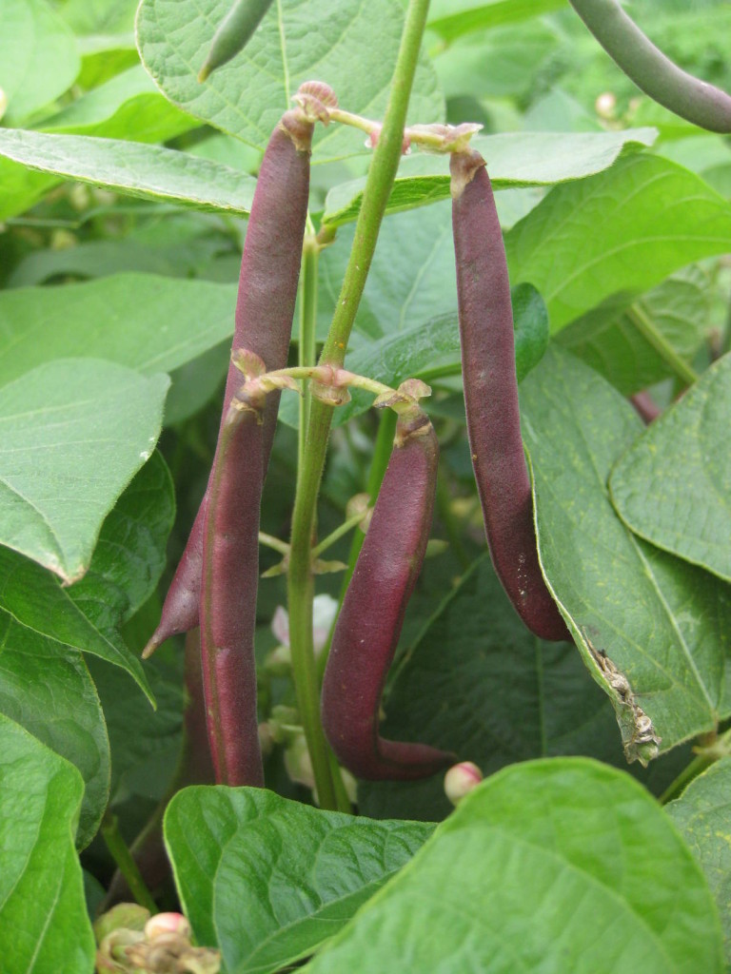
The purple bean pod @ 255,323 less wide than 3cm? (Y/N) Y.
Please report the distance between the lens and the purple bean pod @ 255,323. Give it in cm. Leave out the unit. 32.9
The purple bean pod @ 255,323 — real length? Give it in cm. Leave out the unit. 12.4
